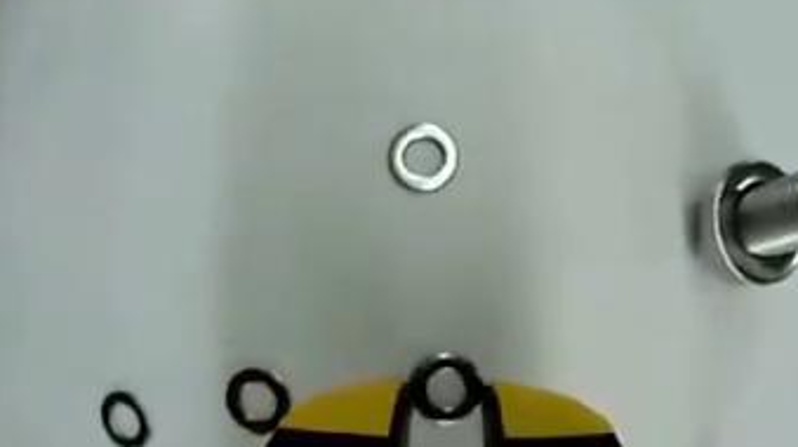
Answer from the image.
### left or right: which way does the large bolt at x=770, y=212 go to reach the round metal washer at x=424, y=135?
Left.

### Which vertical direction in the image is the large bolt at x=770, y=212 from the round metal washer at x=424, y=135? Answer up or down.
Down.

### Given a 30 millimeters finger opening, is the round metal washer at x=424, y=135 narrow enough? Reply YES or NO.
YES.

